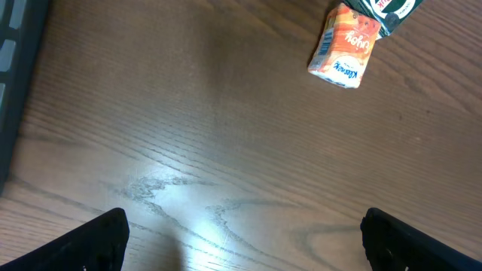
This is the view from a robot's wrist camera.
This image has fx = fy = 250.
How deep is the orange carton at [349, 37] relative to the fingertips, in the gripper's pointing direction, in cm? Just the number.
19.7
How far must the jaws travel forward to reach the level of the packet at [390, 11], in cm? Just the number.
21.6
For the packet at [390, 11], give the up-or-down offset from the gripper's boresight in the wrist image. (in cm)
7.8 up
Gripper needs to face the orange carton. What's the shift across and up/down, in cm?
11.0 right / 5.4 up
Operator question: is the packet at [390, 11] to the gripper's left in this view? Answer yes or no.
No.
